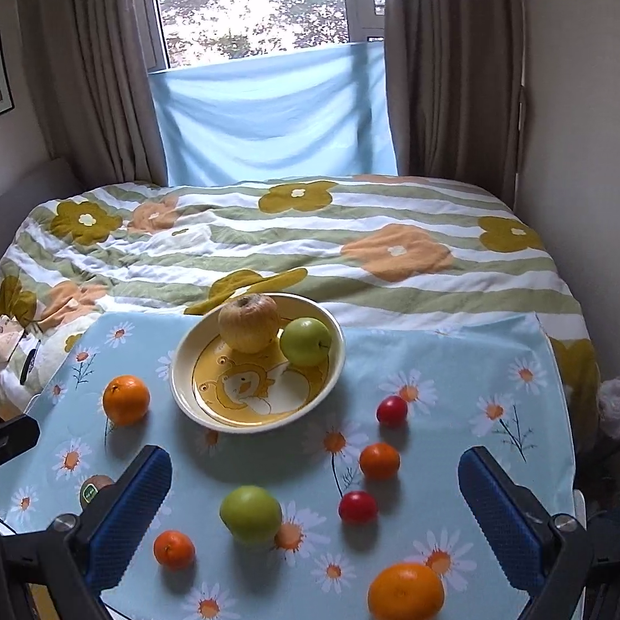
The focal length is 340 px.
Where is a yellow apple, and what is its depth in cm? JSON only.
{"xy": [249, 322], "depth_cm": 36.1}
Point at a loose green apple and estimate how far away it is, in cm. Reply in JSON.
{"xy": [252, 516], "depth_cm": 24.1}
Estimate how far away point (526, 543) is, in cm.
6.1
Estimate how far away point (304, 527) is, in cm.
27.4
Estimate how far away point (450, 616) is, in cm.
20.1
